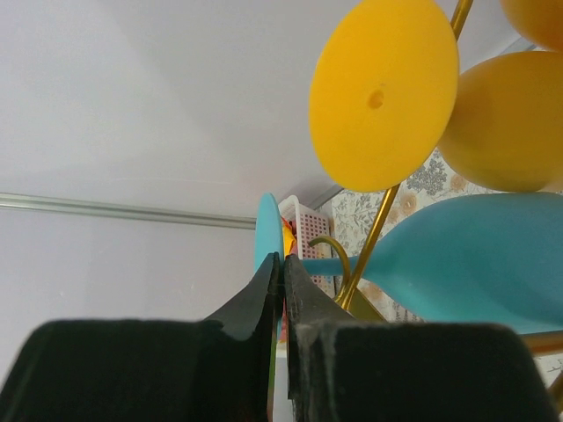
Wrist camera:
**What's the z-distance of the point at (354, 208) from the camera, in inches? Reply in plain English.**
Looking through the camera, the point at (354, 208) is about 29 inches away.

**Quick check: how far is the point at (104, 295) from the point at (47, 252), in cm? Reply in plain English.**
distance from the point at (104, 295) to the point at (47, 252) is roughly 17 centimetres

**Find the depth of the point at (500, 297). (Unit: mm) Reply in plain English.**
Measured from the camera, the point at (500, 297) is 144 millimetres away.

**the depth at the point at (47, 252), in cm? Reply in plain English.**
Along the camera's viewing axis, the point at (47, 252) is 82 centimetres out.

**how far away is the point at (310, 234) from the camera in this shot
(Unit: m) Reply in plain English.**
The distance from the camera to the point at (310, 234) is 0.78 metres.

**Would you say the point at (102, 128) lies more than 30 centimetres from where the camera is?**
yes

